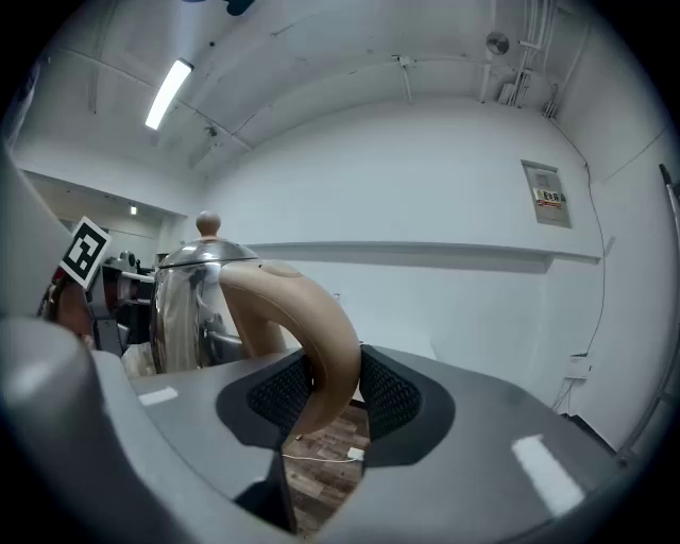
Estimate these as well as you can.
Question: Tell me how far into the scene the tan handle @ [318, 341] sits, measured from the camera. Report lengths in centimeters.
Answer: Depth: 9 cm.

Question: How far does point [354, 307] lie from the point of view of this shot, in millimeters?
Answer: It's roughly 1290 mm from the lens.

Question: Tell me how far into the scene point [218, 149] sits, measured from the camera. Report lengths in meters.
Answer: I'd estimate 1.89 m.

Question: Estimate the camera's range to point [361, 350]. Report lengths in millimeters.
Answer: Depth: 97 mm.

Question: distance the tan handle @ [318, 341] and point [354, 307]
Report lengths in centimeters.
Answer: Just about 124 cm.

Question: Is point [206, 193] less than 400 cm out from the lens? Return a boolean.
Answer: True

